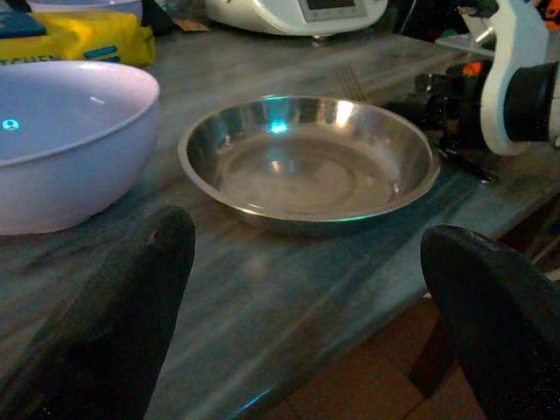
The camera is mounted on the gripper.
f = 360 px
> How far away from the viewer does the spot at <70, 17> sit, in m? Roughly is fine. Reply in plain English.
About 0.35 m from the camera.
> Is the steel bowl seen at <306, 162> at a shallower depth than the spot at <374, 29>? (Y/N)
Y
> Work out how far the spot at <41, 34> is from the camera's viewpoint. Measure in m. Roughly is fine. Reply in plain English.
Depth: 0.33 m.
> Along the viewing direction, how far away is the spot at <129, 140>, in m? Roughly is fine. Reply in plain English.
It's 0.17 m away.
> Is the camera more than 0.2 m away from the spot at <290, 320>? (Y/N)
N
